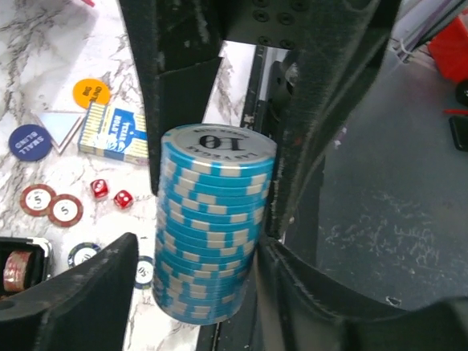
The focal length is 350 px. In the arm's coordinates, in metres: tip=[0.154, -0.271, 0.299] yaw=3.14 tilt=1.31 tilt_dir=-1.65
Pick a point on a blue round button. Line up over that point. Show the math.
Blue round button: pixel (30, 144)
Going straight down, the gripper lands at: (197, 240)
Error right in the image ≈ -0.145 m
Error up in the image ≈ 0.189 m
Image right, in the arm's axes = (cos(yaw), sin(yaw)) = (cos(3.14), sin(3.14)) = (-1.000, 0.002)
Image up, in the arm's axes = (-sin(yaw), cos(yaw)) = (-0.002, -1.000)
Move = error right · image right + error up · image up = -0.145 · (-1.000, 0.002) + 0.189 · (-0.002, -1.000) = (0.145, -0.189) m
Goal = tip + move = (0.154, -0.271) + (0.145, -0.189) = (0.299, -0.460) m
Length of the move = √(0.145² + (-0.189)²) = 0.238 m
Lined up already (within 0.02 m)? 0.238 ≥ 0.02, so no
